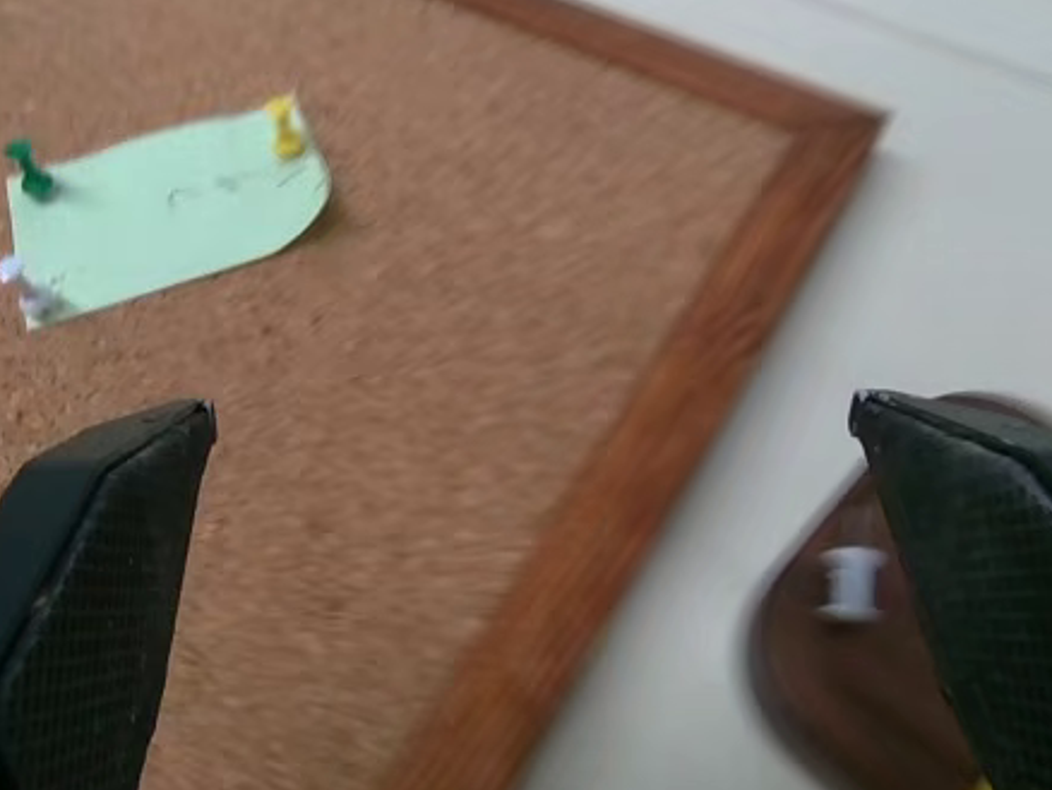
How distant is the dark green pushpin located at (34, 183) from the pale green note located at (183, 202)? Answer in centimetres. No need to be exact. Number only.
4
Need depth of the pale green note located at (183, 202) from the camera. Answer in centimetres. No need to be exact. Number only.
23
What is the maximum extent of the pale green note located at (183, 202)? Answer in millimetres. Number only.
76
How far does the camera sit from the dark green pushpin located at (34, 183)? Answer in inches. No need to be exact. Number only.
9
